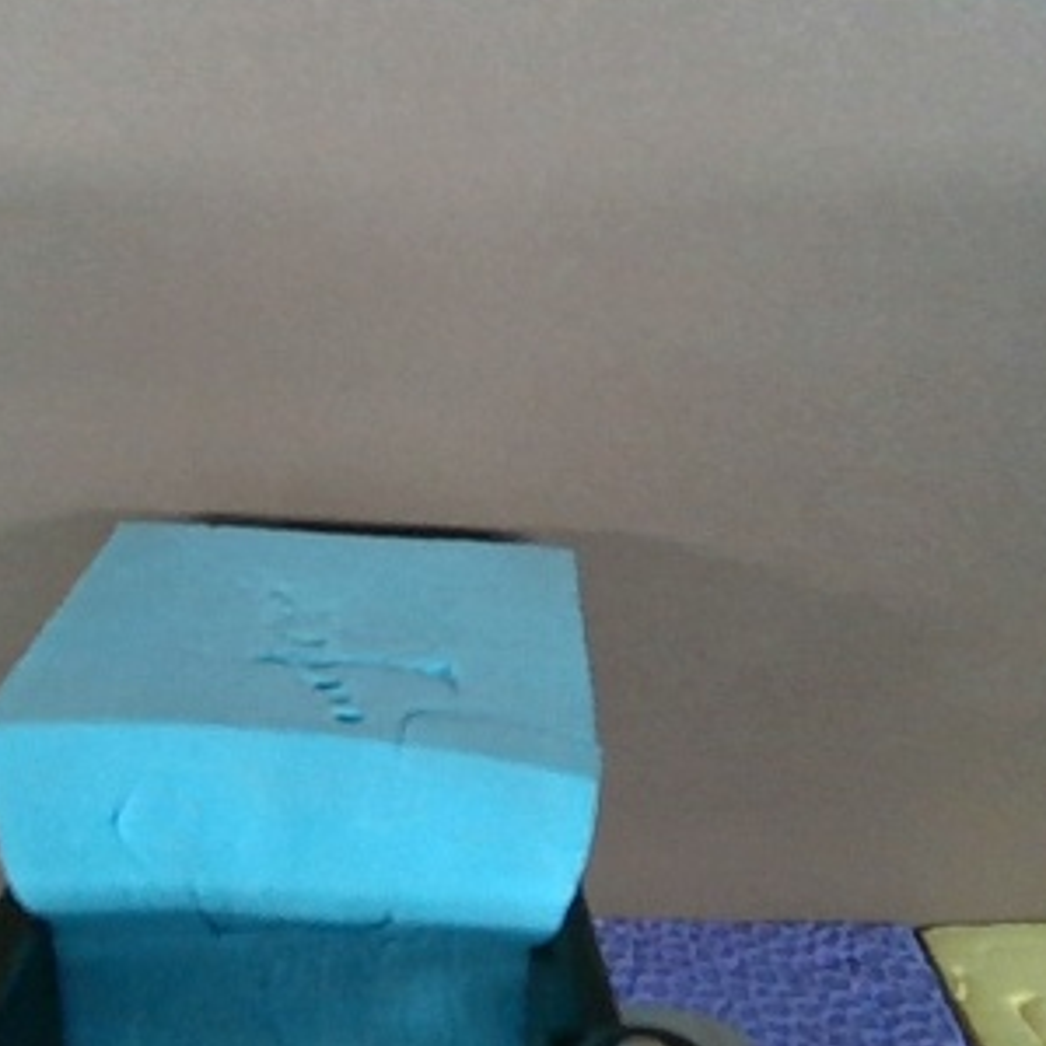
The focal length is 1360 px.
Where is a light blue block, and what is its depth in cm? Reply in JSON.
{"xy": [288, 764], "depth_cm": 12.9}
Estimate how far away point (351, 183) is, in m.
0.180
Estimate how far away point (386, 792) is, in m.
0.129
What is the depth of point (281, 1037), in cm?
14.0
